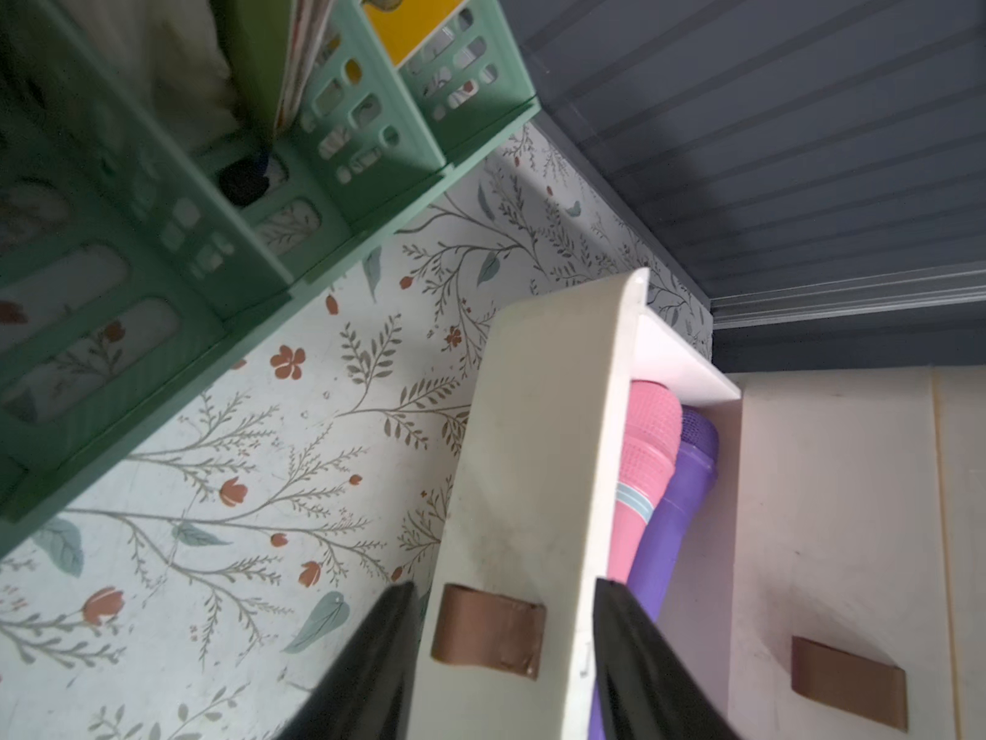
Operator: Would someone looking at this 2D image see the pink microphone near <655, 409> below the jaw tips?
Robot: no
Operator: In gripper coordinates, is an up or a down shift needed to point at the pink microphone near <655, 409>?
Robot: down
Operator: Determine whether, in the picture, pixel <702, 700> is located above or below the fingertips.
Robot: below
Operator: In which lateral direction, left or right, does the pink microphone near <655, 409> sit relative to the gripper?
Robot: right
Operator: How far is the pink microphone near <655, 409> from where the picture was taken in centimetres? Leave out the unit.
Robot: 22.4
